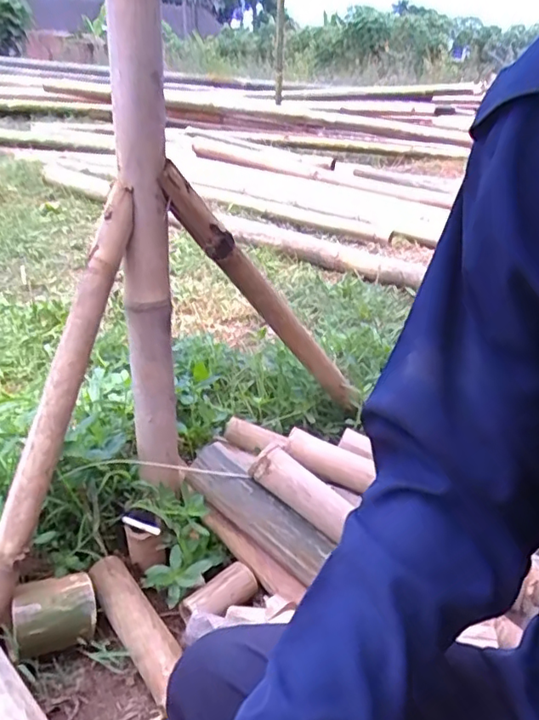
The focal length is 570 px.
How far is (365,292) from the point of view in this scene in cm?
151.7

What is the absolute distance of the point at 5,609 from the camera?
2.078ft

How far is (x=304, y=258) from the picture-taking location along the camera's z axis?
1691mm

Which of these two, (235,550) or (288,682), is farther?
(235,550)

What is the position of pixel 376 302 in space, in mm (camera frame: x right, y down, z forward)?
(273, -147, 1461)

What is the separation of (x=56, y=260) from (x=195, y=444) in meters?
0.889

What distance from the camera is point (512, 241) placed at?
25.8 cm

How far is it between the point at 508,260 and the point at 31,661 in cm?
67.0

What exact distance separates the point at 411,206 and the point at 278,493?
5.156ft

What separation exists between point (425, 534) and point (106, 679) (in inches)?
20.38

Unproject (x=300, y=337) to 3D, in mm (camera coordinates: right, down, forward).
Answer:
(49, -35, 895)

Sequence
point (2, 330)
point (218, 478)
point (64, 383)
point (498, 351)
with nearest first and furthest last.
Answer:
point (498, 351), point (64, 383), point (218, 478), point (2, 330)

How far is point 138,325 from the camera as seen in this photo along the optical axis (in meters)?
0.703

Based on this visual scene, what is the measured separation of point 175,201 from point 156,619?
0.493 metres

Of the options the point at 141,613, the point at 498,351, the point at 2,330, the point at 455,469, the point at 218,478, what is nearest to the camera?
the point at 498,351

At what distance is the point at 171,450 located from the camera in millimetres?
800

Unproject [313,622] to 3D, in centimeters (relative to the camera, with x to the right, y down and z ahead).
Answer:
(2.5, 14.9, 32.5)

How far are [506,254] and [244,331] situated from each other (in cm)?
108.8

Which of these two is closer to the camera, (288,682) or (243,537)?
(288,682)

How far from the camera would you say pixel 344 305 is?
4.712ft

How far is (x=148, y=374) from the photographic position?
73.8cm

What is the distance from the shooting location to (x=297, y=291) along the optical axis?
151.7cm

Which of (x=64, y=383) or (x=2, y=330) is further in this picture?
(x=2, y=330)
